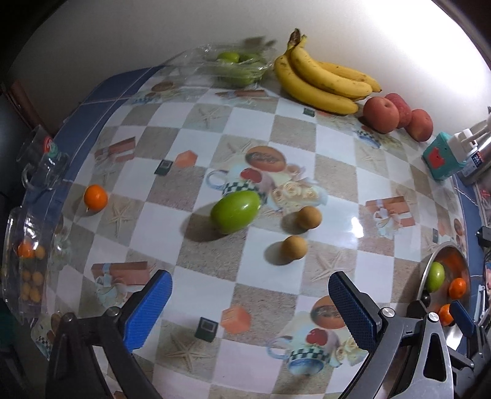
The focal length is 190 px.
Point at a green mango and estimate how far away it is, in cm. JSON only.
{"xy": [235, 211], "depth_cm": 17.5}
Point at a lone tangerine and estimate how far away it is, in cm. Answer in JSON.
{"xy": [95, 198], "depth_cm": 18.2}
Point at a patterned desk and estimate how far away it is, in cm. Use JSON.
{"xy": [334, 147], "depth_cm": 24.6}
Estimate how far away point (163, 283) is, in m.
0.096
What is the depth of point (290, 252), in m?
0.177
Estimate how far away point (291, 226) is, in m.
0.206
